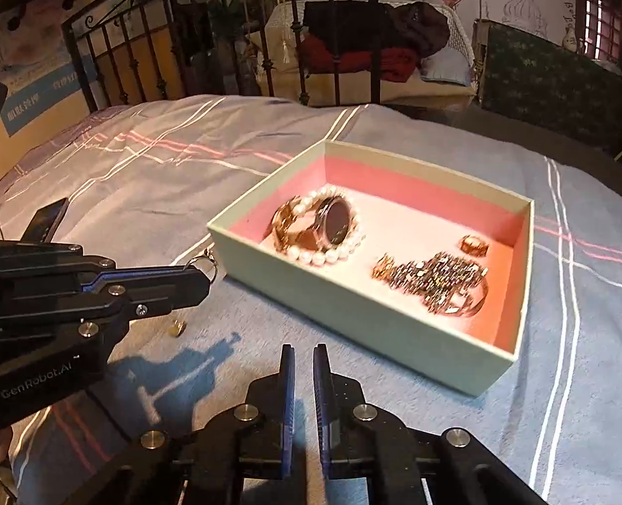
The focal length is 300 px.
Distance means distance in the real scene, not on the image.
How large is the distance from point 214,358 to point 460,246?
0.672 feet

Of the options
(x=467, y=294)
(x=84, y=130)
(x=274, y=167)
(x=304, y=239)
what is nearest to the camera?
(x=467, y=294)

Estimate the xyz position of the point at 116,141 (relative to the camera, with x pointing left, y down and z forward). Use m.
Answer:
(0.402, -0.240, 0.509)

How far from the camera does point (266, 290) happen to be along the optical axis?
20.2 centimetres

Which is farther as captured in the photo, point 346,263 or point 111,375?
point 346,263

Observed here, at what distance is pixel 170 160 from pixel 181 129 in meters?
0.12

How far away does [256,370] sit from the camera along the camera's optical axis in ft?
0.55

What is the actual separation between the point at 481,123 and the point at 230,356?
2.19 m

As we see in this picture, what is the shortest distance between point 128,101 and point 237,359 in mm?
1352

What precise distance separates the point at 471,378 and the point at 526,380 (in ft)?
0.18

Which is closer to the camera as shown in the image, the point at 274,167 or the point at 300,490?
the point at 300,490

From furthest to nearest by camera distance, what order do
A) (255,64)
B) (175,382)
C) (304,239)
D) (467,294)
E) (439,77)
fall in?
(255,64) > (439,77) > (304,239) > (467,294) > (175,382)

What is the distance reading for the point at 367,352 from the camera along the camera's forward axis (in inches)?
6.74

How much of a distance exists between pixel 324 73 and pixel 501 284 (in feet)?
4.58

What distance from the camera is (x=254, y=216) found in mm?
234

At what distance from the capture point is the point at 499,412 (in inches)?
5.20

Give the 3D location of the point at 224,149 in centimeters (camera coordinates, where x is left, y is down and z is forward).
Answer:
(12.5, -15.4, 41.8)

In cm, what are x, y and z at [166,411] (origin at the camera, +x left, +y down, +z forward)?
(8.5, 9.3, 14.6)

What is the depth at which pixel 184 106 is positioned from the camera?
57.1 centimetres

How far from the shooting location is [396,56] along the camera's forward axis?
1209 millimetres

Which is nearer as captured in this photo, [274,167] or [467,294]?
[467,294]

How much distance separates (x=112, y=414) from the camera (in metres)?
0.14

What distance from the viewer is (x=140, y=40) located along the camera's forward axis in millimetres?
821
